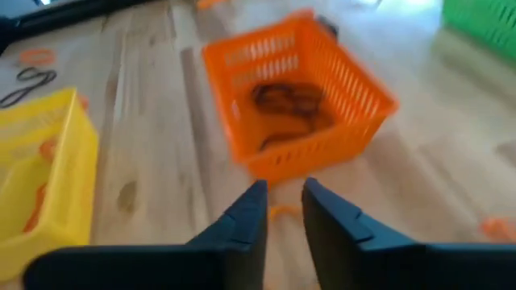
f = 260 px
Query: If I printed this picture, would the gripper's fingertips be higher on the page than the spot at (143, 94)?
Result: no
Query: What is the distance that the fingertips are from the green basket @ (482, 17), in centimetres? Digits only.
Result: 29.3
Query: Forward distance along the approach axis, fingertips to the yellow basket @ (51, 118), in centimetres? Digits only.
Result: 14.8
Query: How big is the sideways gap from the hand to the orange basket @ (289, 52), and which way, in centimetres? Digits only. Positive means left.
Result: -1.6
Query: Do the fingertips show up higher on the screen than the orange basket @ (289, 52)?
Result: no
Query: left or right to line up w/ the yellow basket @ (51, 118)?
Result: left
